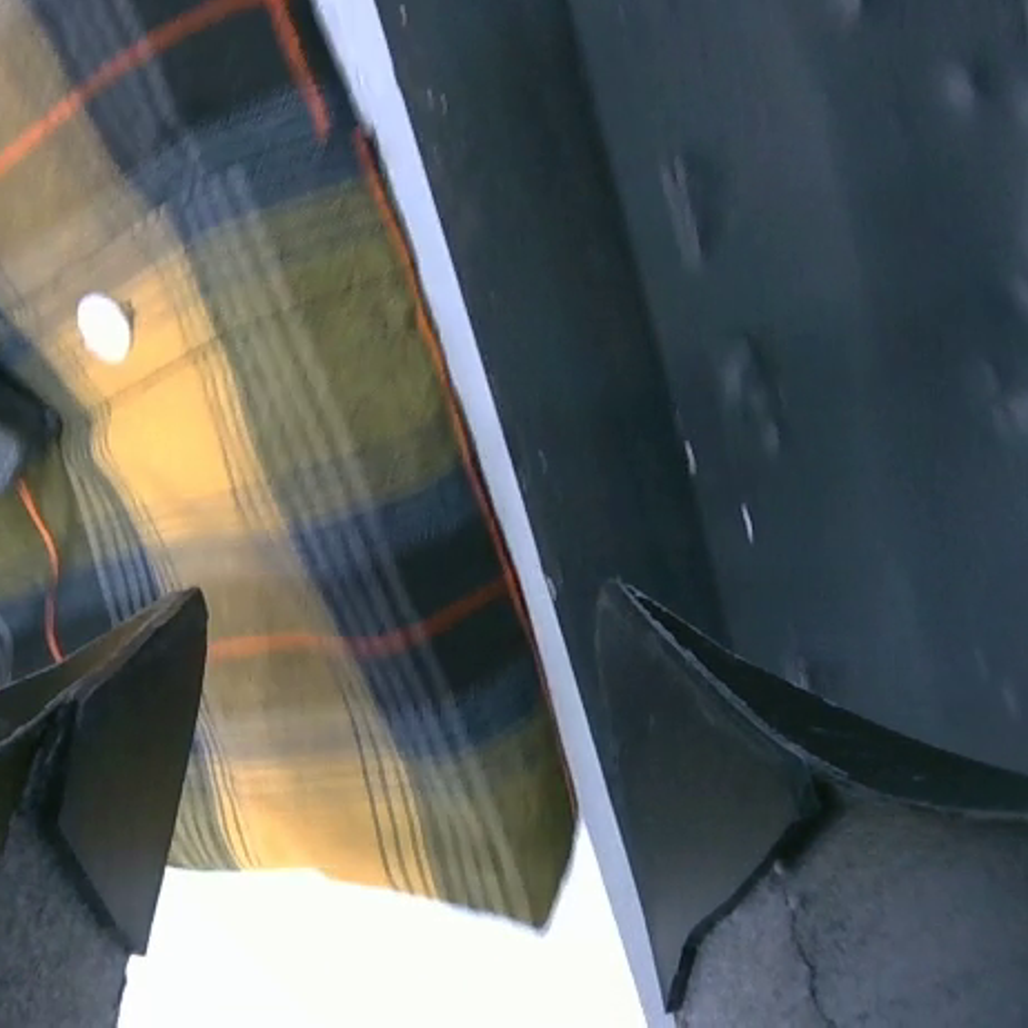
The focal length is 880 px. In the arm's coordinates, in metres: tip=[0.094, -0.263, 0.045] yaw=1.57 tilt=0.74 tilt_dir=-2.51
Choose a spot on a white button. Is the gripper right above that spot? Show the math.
White button: at (107, 328)
Spot straight below the gripper: (456, 562)
Gap right in the image ≈ -0.068 m
Gap up in the image ≈ 0.044 m
Image right, in the arm's axes = (cos(yaw), sin(yaw)) = (cos(1.57), sin(1.57)) = (0.001, 1.000)
Image up, in the arm's axes = (-sin(yaw), cos(yaw)) = (-1.000, 0.001)
Move = gap right * image right + gap up * image up = -0.068 * (0.001, 1.000) + 0.044 * (-1.000, 0.001) = (-0.044, -0.068) m
Goal = tip + move = (0.094, -0.263) + (-0.044, -0.068) = (0.050, -0.331) m
Distance to move = sqrt((-0.044)^2 + (-0.068)^2) = 0.081 m
Lined up (within 0.02 m)? 0.081 >= 0.02, so no
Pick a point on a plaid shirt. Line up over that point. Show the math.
Plaid shirt: at (12, 139)
Spot straight below the gripper: (456, 562)
Gap right in the image ≈ -0.081 m
Gap up in the image ≈ 0.079 m
Image right, in the arm's axes = (cos(yaw), sin(yaw)) = (cos(1.57), sin(1.57)) = (0.001, 1.000)
Image up, in the arm's axes = (-sin(yaw), cos(yaw)) = (-1.000, 0.001)
Move = gap right * image right + gap up * image up = -0.081 * (0.001, 1.000) + 0.079 * (-1.000, 0.001) = (-0.079, -0.081) m
Goal = tip + move = (0.094, -0.263) + (-0.079, -0.081) = (0.015, -0.344) m
Distance to move = sqrt((-0.079)^2 + (-0.081)^2) = 0.113 m
Lined up before moving (within 0.02 m)? 0.113 >= 0.02, so no
